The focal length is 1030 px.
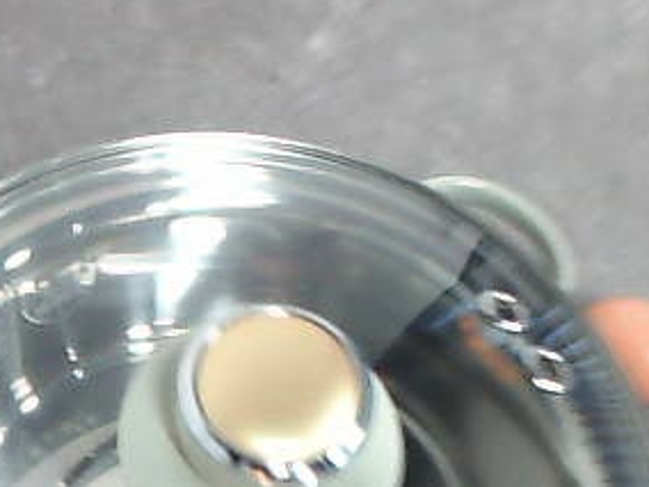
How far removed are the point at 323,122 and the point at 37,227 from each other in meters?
0.247

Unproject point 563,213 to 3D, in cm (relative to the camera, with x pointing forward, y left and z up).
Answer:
(53.8, -12.3, 1.5)

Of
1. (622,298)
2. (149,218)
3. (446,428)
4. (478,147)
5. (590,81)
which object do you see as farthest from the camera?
(590,81)

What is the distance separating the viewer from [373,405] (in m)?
0.243

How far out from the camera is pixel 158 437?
24.4cm

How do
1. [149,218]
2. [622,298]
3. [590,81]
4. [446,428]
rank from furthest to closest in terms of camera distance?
[590,81] → [622,298] → [446,428] → [149,218]

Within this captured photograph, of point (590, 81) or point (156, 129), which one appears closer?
point (156, 129)

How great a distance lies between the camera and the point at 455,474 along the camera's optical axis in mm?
384

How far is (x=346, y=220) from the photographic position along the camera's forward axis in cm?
35.1

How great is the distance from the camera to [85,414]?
357 millimetres

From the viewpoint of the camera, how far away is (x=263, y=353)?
0.794ft

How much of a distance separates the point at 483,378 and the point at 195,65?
27.5cm

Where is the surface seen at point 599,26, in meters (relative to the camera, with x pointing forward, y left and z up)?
(0.632, -0.166, 0.130)

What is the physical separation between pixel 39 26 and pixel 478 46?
9.61 inches

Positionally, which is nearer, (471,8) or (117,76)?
(117,76)

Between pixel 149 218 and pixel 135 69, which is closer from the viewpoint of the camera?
pixel 149 218

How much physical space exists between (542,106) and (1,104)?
28.9 centimetres

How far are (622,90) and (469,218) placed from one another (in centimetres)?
29.1

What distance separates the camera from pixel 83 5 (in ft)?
1.856

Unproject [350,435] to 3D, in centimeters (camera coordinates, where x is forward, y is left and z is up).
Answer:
(23.4, -0.6, -4.4)

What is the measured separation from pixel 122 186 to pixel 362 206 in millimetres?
80

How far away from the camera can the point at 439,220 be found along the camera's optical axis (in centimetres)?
34.9

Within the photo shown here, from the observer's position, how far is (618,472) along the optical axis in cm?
31.3
